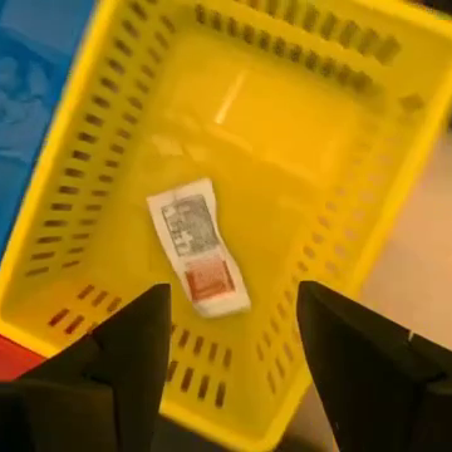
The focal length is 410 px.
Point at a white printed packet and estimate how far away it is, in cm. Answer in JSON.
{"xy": [182, 206], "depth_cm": 17.7}
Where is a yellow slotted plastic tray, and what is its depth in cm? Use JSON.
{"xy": [285, 98], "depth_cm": 17.6}
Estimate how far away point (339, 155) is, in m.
0.17
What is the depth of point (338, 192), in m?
0.17
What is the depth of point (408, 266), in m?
0.18
